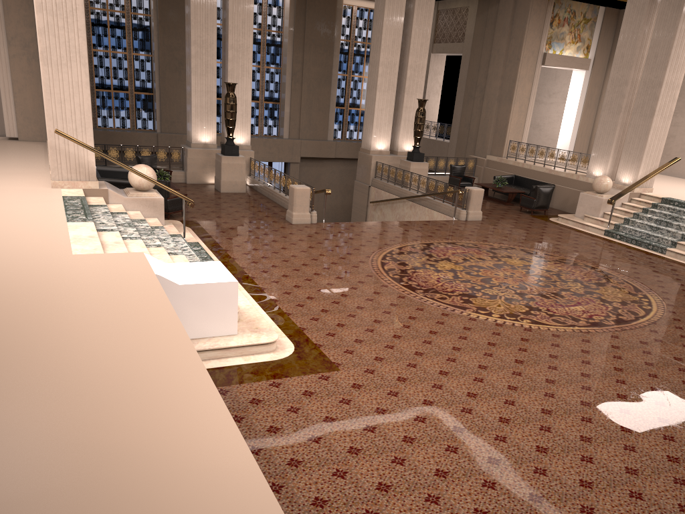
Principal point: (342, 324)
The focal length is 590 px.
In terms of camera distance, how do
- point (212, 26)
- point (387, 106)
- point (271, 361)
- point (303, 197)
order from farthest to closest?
point (387, 106) > point (212, 26) > point (303, 197) > point (271, 361)

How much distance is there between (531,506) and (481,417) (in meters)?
1.34

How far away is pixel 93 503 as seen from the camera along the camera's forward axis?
2.93 metres

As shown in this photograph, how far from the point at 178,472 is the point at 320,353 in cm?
394

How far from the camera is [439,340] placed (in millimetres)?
7755

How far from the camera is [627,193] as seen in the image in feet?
48.9

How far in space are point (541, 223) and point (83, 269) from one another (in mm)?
12811

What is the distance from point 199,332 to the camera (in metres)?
6.79

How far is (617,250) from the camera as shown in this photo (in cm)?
1359

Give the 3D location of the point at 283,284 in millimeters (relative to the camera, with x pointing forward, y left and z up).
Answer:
(9308, 924, 630)

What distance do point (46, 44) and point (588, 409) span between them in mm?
9388

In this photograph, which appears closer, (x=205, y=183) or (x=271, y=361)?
(x=271, y=361)

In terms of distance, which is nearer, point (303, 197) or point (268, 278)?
point (268, 278)

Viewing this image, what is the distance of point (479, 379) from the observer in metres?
6.77

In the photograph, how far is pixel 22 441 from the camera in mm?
3355

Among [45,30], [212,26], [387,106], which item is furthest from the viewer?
[387,106]

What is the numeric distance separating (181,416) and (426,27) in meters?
18.1

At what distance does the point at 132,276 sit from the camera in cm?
612

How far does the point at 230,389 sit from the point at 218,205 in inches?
365

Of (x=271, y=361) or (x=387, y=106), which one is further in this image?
(x=387, y=106)

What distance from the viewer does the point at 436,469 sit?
509cm

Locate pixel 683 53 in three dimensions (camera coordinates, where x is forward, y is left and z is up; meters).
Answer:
(14.85, -8.60, 6.84)

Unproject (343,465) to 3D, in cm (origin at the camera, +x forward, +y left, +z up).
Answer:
(503, -1, -120)
